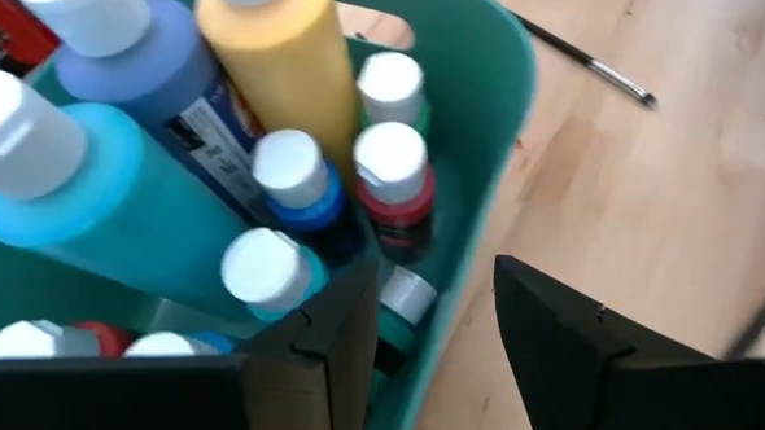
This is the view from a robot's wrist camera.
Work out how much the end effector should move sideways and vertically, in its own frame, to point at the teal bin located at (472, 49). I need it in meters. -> Move the gripper 0.021 m to the right and 0.056 m up.
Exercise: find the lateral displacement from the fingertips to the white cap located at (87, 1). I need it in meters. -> About 0.099 m to the left.
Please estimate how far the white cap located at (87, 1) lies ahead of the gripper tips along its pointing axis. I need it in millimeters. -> Estimated 34 mm.
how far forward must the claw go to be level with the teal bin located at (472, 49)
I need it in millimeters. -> Close to 98 mm.
